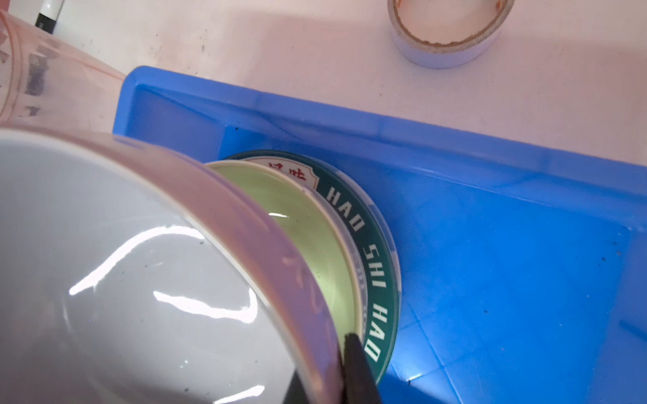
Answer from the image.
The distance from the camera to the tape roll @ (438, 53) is 20.2 cm.
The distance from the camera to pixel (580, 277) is 19.3 cm.
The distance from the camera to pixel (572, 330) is 19.5 cm.
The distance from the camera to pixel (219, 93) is 17.2 cm.
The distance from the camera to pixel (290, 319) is 6.4 cm.
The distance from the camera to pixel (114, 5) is 33.2 cm.
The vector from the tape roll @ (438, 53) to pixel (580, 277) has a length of 17.9 cm.
